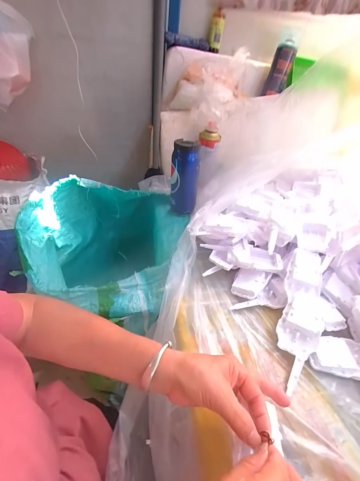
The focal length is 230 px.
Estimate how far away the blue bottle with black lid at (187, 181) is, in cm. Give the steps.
Endpoints: (186, 140), (183, 215)
True size ≈ 19.0 cm
Apparent size = √((186 − 183)² + (215 − 140)²) = 75 px
Distance from the camera = focal length × true size ÷ apparent size = 230 × 19.0 ÷ 75 = 58.3 cm
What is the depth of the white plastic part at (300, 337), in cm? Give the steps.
Endpoints: (302, 290), (288, 396)
True size ≈ 17.5 cm
Apparent size = √((302 − 288)² + (396 − 290)²) = 107 px
Distance from the camera = focal length × true size ÷ apparent size = 230 × 17.5 ÷ 107 = 37.6 cm
